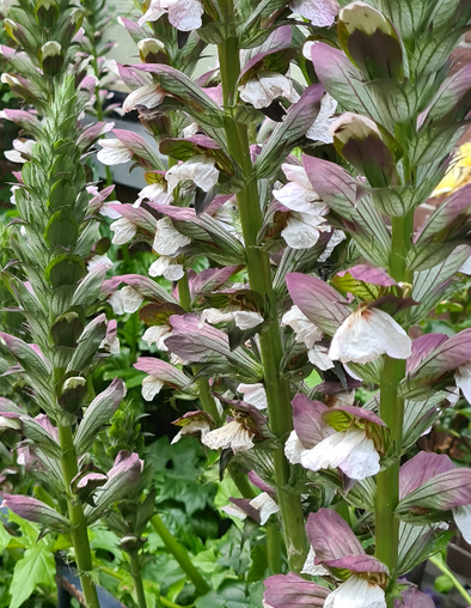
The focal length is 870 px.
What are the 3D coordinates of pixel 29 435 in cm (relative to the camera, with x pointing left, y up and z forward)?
(28, -18, 118)

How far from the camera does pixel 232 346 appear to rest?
851 mm

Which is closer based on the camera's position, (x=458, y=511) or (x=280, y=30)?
(x=458, y=511)

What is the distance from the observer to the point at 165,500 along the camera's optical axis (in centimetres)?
256

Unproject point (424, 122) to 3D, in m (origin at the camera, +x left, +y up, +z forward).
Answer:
(-0.13, 0.13, 0.61)

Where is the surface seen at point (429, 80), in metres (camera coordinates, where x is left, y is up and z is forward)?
(-0.13, 0.15, 0.60)

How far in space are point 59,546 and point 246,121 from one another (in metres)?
0.78

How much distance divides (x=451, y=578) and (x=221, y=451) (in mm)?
1377

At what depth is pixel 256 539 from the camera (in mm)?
1545

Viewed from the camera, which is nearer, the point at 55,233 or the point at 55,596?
the point at 55,233

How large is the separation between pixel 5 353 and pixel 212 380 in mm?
528

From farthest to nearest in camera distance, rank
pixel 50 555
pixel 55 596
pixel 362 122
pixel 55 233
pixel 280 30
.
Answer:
pixel 55 596 → pixel 50 555 → pixel 55 233 → pixel 280 30 → pixel 362 122

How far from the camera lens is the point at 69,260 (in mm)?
1125

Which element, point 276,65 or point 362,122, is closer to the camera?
point 362,122

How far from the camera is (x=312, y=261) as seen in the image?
0.85 meters

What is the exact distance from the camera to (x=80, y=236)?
1154mm

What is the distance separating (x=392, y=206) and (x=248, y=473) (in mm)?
859

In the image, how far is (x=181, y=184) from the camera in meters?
0.87

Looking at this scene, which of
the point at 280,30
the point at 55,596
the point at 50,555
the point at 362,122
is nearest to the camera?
the point at 362,122

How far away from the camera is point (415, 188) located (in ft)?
2.03

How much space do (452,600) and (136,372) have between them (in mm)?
1192

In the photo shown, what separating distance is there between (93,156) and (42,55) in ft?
5.02

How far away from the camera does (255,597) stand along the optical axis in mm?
1370
